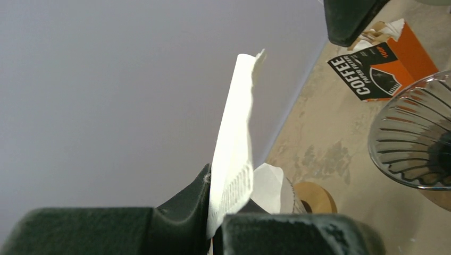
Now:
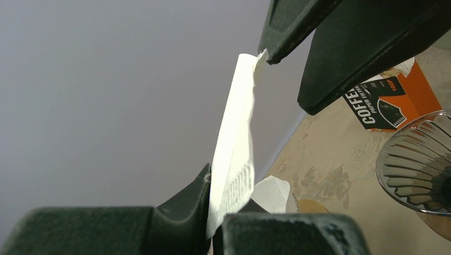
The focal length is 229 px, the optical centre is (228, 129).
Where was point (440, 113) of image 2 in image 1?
[431, 78]
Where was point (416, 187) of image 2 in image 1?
[412, 160]
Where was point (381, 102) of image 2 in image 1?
[373, 71]
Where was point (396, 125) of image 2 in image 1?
[391, 93]
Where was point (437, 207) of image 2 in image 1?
[433, 180]
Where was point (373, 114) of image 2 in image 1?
[367, 84]
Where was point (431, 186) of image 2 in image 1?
[427, 156]
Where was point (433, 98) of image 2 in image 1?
[428, 59]
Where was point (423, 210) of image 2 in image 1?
[418, 186]
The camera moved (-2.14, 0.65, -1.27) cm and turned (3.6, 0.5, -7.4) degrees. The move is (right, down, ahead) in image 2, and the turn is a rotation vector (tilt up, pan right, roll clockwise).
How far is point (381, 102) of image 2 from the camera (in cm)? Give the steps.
Same point in image 1: (373, 71)
Lens distortion: small
With the camera's turn undone = (373, 71) rotated by (-3.6, -0.5, 7.4) degrees = (374, 105)
Parallax in x = 374 - 381 = -7 px, too small to triangulate
Depth: about 45.2 cm
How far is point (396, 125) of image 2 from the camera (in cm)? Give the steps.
Same point in image 1: (391, 93)
Lens distortion: small
With the camera's turn undone = (391, 93) rotated by (-3.6, -0.5, 7.4) degrees = (390, 129)
Parallax in x = 390 - 396 = -6 px, too small to triangulate
Depth: about 46.4 cm
